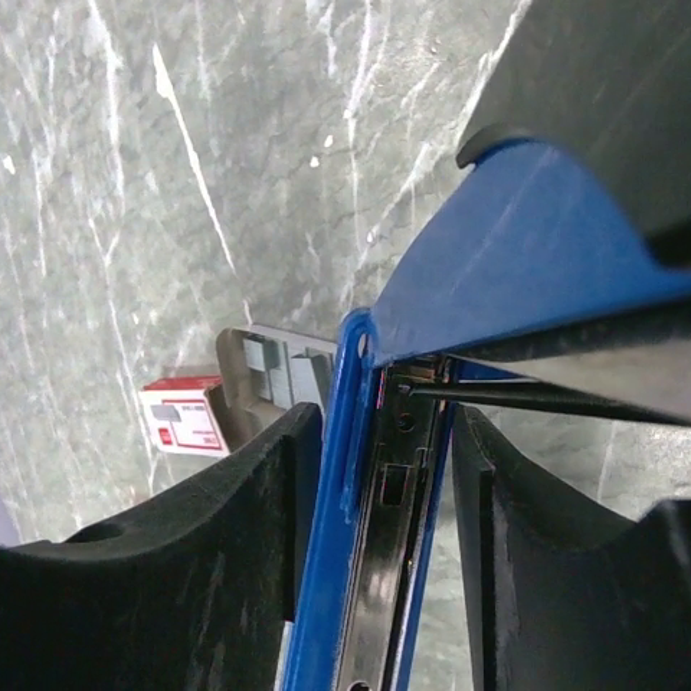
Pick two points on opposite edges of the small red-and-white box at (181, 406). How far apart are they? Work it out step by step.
True size: about 4.1 cm
Endpoints: (178, 377), (186, 454)
Apparent size = sqrt((186 - 178)^2 + (454 - 377)^2) = 77 px
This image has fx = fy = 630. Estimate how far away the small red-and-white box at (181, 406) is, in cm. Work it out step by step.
Distance = focal length * true size / apparent size = 630 * 4.1 / 77 = 33.5 cm
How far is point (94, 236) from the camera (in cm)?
34.5
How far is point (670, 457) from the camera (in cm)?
18.5
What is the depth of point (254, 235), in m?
0.264
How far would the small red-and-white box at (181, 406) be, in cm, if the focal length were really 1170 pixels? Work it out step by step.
Distance = focal length * true size / apparent size = 1170 * 4.1 / 77 = 62.3 cm
